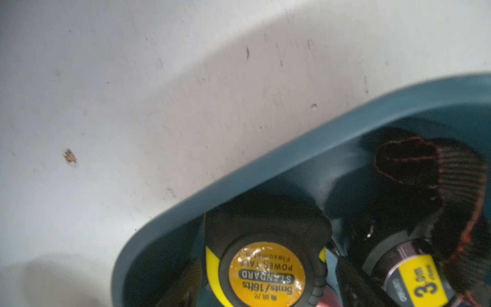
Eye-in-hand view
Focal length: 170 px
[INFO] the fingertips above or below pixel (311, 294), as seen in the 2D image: above
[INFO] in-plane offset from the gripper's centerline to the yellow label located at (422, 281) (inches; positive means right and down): +3.2, +0.0
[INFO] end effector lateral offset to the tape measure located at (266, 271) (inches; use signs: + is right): +0.2
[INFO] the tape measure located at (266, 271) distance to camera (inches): 3.2
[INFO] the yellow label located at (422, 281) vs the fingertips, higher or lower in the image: lower
